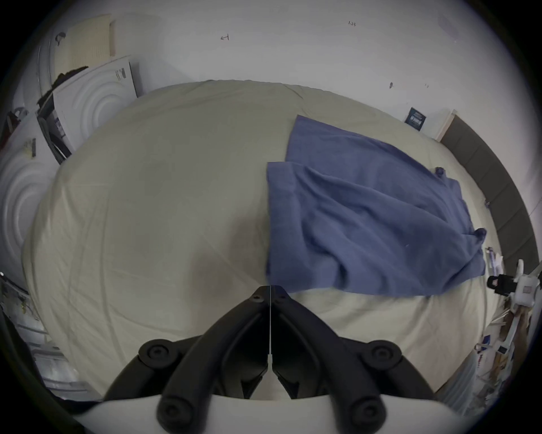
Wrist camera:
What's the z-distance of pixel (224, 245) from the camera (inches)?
5.9in.
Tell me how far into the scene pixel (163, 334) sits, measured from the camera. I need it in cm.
9.8cm.
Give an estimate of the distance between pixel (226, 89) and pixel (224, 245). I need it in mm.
598mm.
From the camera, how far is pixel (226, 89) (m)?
0.454m.
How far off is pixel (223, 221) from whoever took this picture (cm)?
16.4cm.
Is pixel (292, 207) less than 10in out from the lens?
Yep.
